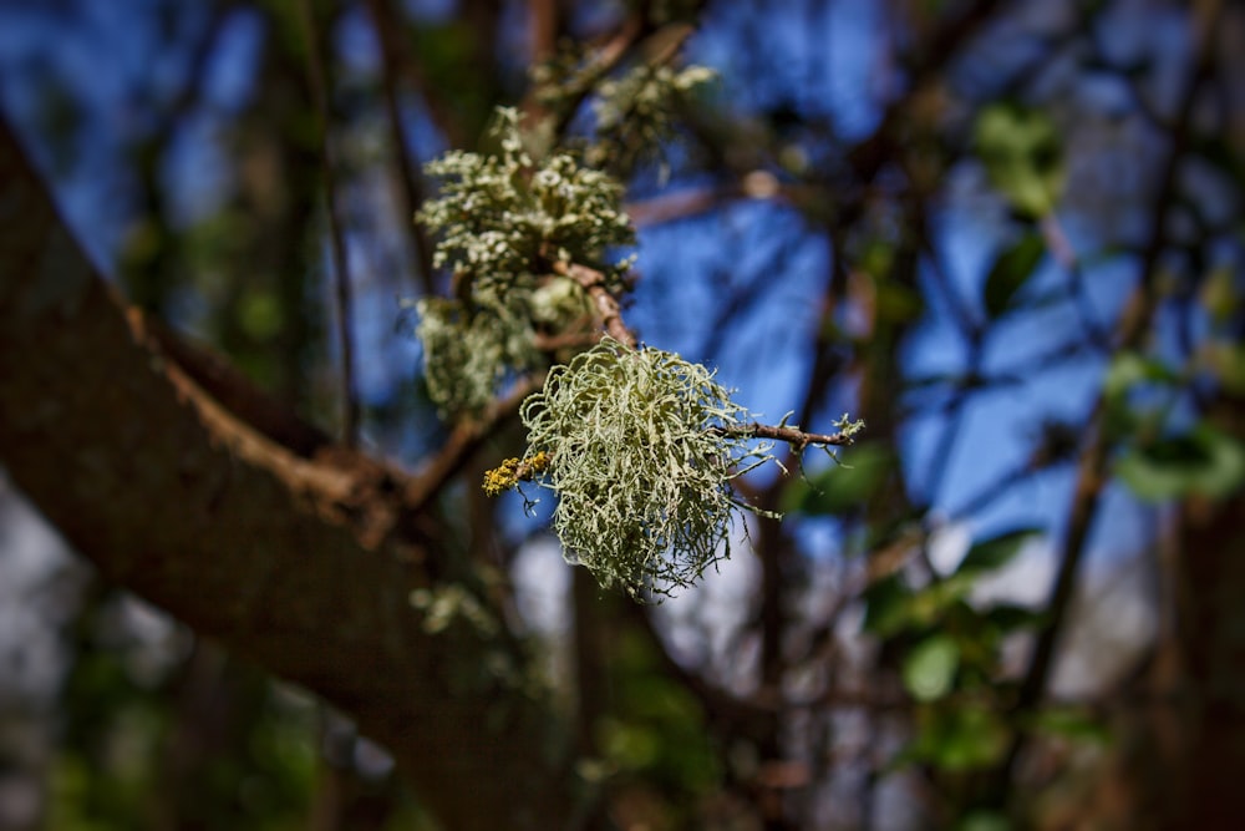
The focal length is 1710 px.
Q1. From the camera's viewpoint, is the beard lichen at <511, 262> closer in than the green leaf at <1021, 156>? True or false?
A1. true

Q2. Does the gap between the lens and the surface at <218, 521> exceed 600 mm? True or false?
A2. false

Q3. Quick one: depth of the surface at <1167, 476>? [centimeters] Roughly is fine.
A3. about 60 cm

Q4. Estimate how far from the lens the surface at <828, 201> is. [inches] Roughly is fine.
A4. about 27 in

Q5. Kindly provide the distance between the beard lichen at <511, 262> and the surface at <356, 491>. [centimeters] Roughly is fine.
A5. about 13 cm

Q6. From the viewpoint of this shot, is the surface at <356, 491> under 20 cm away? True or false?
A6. false

